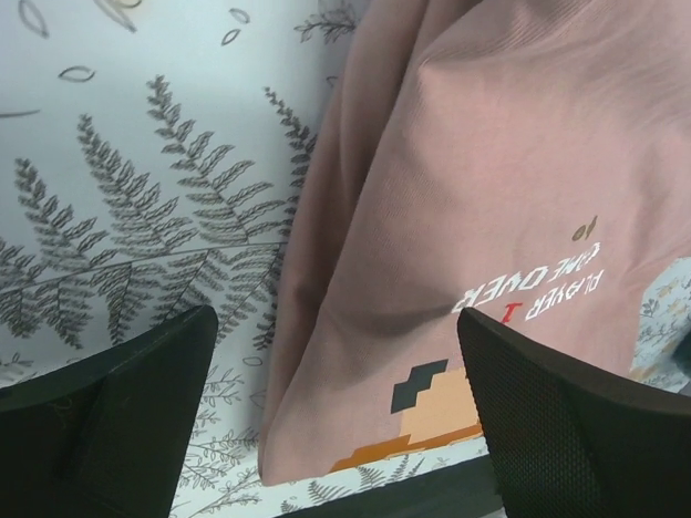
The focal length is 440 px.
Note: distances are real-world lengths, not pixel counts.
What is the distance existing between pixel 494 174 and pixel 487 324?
0.043 metres

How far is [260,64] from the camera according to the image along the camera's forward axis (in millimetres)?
115

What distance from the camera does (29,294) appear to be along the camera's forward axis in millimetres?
118

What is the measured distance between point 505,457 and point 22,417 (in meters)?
0.101

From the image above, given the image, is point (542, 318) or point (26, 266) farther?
point (542, 318)

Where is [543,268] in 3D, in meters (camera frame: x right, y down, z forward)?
(0.081, 0.004, 0.178)

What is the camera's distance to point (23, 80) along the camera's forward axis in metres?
0.093

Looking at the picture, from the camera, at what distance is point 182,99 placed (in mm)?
110

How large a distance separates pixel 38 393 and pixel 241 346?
0.095m

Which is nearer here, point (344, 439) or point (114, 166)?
point (114, 166)

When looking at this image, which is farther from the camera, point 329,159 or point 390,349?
point 390,349

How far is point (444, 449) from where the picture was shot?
320 millimetres

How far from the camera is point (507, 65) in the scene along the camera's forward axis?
0.099 metres

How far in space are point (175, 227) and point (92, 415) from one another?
0.064 meters

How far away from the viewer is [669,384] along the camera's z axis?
1.804 feet

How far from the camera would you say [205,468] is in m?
0.198

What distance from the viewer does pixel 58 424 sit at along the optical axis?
0.066 metres

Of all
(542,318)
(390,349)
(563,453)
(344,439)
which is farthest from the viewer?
(542,318)

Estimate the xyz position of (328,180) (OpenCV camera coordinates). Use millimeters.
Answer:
(-5, -24, 131)

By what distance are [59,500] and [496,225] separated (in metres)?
0.129

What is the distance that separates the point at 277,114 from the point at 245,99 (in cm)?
1.0

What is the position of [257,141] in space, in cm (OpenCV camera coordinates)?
(-2.6, -3.4, 12.6)

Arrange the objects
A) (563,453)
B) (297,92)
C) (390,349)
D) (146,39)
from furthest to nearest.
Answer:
(390,349) > (297,92) > (146,39) > (563,453)
